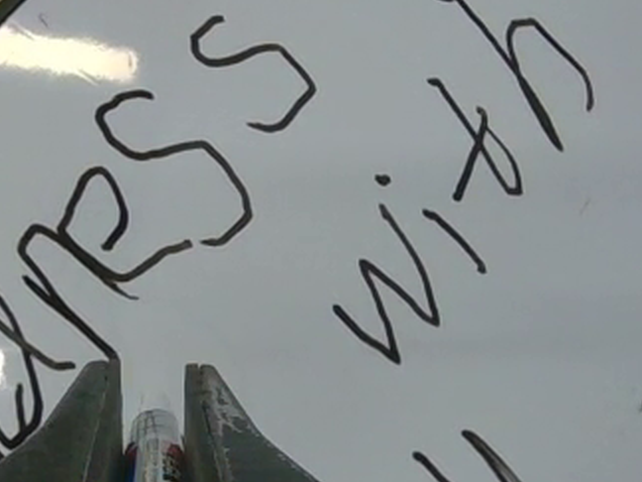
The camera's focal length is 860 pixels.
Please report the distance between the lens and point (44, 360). around 0.269m
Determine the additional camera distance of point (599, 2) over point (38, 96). around 0.060m
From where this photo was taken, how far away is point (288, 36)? around 0.301m
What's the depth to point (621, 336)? around 0.325m
